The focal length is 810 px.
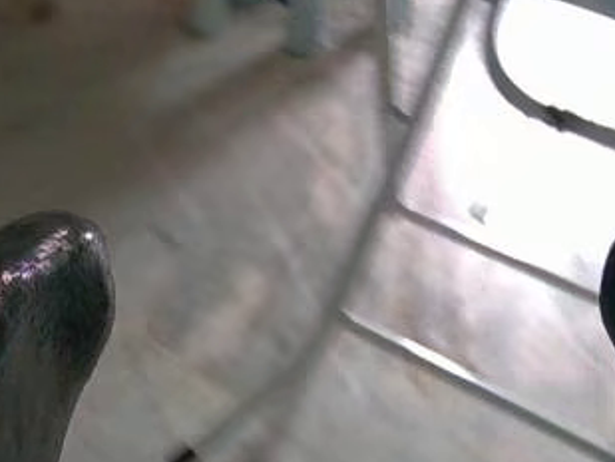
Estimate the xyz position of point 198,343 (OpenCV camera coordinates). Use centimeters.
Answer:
(-14.0, 14.4, 105.0)

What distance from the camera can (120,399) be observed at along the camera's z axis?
97.4 centimetres

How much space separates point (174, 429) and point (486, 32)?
564 mm

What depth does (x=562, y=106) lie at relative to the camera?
2.553 ft

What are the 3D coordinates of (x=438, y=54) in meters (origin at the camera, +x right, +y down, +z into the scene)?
(0.132, -0.177, 0.814)

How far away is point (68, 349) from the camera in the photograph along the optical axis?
0.091 m

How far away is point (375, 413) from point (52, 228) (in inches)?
37.01

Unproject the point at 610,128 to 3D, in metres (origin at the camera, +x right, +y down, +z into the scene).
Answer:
(0.280, -0.095, 0.746)

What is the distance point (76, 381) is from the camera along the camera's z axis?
96mm

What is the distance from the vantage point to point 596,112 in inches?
29.86

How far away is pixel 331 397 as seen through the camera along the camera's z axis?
3.308ft

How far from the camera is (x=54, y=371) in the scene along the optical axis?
8.6cm

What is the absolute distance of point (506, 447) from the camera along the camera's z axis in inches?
38.69

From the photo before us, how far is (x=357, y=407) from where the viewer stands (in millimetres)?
1002

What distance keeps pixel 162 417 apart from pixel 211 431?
0.076 m
